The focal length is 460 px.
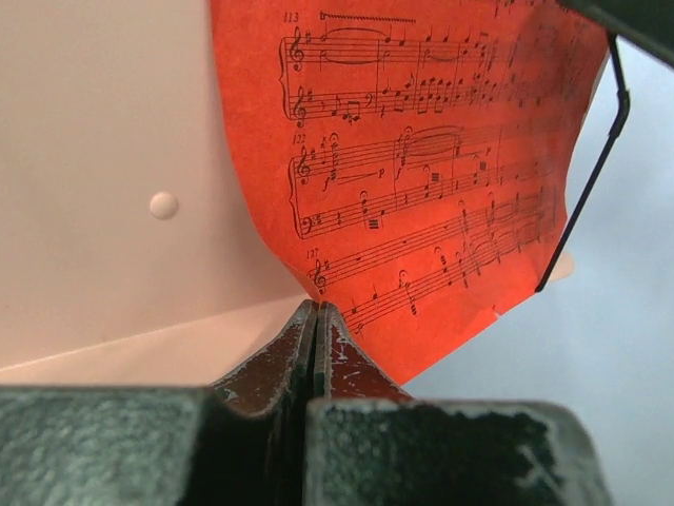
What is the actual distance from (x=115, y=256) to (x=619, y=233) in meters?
0.487

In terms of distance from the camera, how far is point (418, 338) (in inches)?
7.18

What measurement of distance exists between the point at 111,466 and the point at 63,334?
4.39 inches

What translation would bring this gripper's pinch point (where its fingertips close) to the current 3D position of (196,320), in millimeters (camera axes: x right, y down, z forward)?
(-41, 4, 0)

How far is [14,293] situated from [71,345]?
0.071 ft

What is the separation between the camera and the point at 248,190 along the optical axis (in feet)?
0.445

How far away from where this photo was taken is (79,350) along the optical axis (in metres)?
0.129

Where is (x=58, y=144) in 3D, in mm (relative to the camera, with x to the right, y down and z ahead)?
(-64, -25, 105)

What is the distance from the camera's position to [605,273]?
482 millimetres

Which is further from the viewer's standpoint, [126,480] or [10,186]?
[10,186]

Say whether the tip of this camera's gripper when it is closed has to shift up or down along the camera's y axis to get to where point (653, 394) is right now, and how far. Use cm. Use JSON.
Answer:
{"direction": "down", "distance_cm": 14.4}

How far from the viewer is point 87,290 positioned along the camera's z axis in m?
0.123

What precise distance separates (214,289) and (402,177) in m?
0.079

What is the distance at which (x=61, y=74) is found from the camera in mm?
100

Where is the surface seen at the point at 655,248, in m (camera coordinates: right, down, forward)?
(0.323, -0.005, 0.454)

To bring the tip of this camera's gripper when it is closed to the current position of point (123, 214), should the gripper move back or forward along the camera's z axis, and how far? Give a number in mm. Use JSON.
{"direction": "back", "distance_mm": 29}

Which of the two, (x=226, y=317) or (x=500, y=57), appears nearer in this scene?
(x=226, y=317)

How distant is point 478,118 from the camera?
184mm

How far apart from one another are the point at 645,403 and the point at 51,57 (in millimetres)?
636

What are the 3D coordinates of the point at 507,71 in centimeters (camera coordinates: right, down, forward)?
(6.9, -7.3, 18.3)

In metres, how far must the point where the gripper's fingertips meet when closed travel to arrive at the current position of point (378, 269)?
0.032

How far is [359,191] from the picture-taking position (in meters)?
0.160

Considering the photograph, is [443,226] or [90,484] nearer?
[90,484]

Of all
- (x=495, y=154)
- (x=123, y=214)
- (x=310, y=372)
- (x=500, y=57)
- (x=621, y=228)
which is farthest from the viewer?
(x=621, y=228)

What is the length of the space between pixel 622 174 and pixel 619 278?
113mm

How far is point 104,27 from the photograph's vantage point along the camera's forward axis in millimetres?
100

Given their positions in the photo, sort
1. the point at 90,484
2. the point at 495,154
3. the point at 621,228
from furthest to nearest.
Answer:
1. the point at 621,228
2. the point at 495,154
3. the point at 90,484
